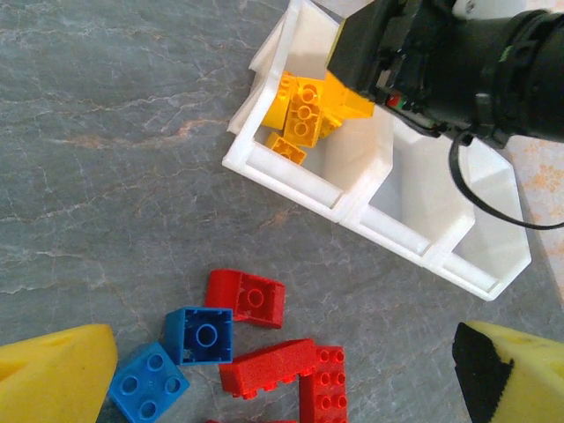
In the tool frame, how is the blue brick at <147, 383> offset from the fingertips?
Left by 0.070m, down by 0.088m, forward by 0.053m
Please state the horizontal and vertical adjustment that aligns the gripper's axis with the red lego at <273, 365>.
Left by 0.005m, down by 0.121m
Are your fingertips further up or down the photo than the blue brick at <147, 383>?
Up
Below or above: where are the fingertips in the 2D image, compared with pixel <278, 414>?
Above
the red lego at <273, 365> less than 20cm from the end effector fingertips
Yes
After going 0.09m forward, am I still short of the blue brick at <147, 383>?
No
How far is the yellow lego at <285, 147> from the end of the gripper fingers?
0.241m
